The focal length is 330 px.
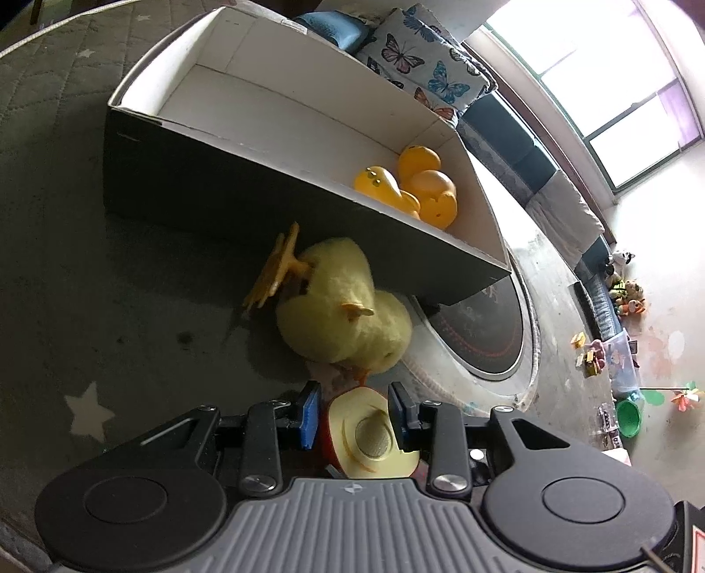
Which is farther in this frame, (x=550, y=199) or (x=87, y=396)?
(x=550, y=199)

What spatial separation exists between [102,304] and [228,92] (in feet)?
0.687

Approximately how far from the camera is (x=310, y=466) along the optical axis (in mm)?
156

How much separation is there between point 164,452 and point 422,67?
1.661 meters

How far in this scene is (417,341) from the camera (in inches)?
9.83

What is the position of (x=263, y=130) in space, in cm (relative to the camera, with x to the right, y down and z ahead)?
(-7.4, -14.7, 22.9)

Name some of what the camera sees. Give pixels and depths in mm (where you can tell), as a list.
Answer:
- dark cardboard box (265, 206): 149 mm
- green cup (628, 417)
- yellow plush duck (343, 318): 148 mm
- round dark mat (484, 335): 319 mm

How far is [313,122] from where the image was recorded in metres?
0.272

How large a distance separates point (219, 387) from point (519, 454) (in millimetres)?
135

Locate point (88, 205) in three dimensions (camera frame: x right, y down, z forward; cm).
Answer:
(-15.1, -6.0, 13.3)

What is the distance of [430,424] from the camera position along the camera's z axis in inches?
4.18

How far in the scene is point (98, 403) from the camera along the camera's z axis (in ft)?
0.360

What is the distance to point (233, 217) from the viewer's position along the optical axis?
0.509 feet

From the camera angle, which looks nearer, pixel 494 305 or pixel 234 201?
pixel 234 201

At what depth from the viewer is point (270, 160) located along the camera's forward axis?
0.128 metres

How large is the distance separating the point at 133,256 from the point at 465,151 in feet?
1.015

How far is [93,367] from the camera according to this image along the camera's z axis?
0.373ft

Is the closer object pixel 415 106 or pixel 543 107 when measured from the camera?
pixel 415 106
